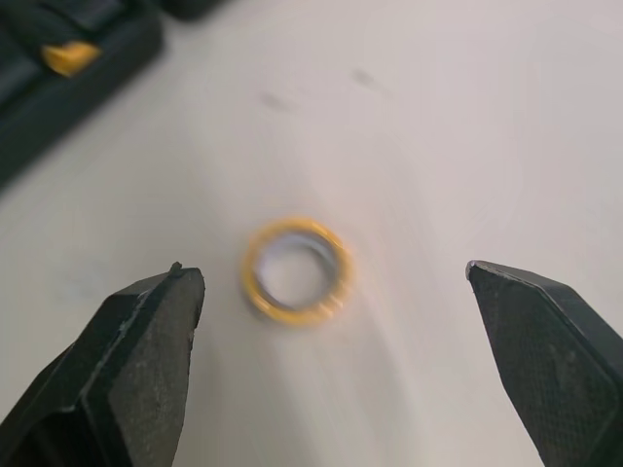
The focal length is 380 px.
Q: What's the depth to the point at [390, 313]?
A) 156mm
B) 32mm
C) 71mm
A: A)
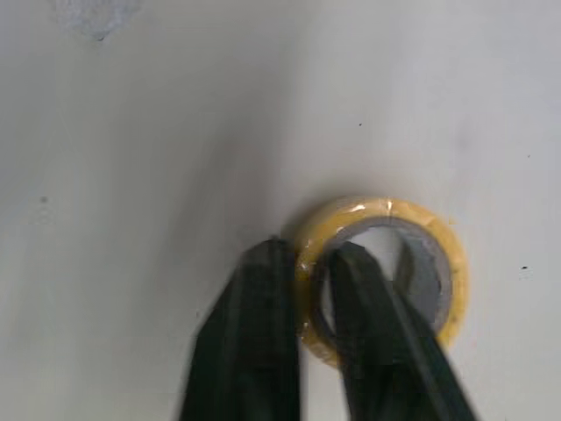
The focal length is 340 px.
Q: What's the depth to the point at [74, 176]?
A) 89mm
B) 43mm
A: A)
